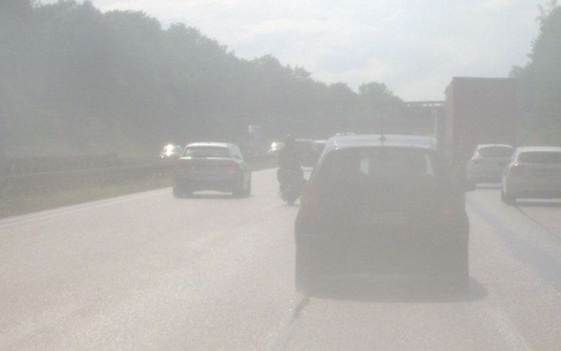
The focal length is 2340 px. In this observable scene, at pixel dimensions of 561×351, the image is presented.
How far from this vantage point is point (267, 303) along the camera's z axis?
2196 centimetres

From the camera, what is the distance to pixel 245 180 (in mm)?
61151

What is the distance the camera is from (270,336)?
18.6 metres

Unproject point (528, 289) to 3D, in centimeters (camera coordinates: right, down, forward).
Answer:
(259, 119, 2432)

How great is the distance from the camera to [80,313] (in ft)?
68.0

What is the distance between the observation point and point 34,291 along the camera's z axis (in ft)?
77.8

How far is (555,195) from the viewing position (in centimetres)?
5566

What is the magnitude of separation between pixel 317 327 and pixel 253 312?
1780 mm

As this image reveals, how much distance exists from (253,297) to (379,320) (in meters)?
2.89

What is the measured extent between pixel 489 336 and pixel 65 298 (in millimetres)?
5412

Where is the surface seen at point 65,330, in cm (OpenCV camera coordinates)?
(-174, 124, 1907)

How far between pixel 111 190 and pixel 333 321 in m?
40.0

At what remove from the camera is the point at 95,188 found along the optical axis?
193ft

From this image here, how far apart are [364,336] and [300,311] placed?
2.28m

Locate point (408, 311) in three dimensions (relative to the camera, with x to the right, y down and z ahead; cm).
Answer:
(117, 123, 2125)

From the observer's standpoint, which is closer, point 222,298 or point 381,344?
point 381,344

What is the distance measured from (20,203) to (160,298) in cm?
2383

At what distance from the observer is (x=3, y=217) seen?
43.7m

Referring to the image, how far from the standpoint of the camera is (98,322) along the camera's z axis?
1988 cm
